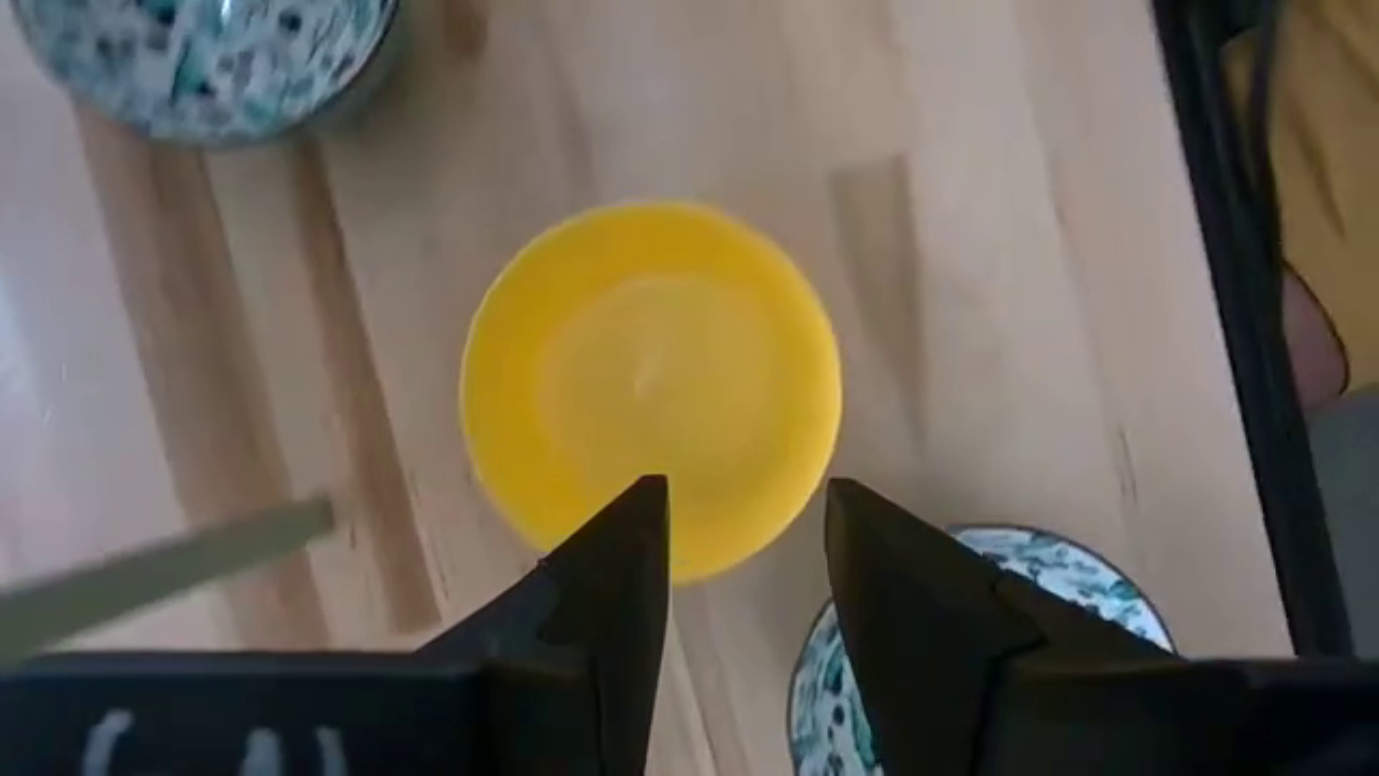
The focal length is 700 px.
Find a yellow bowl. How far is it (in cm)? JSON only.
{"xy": [649, 367], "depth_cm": 26.2}
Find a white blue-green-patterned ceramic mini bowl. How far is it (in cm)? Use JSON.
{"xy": [207, 72], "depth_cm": 24.6}
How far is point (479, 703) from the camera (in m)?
0.04
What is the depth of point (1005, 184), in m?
0.27
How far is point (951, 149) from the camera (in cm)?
26.5
